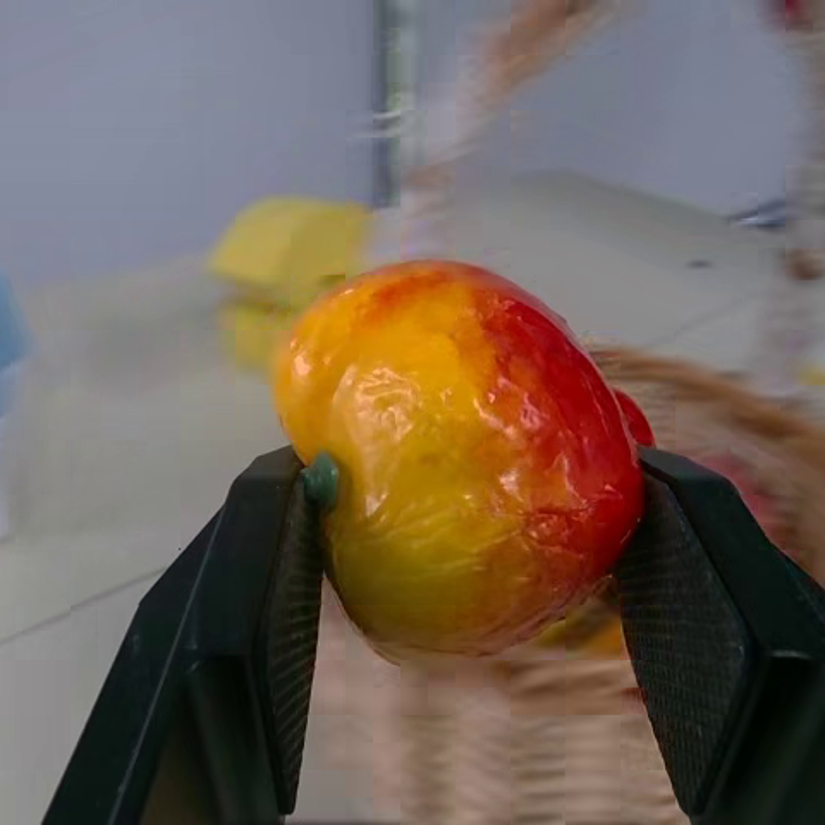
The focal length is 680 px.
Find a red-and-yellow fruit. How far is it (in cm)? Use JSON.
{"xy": [475, 433], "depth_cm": 7.7}
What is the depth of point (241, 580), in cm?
6.6
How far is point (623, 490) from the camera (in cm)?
8.2
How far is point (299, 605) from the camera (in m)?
0.076
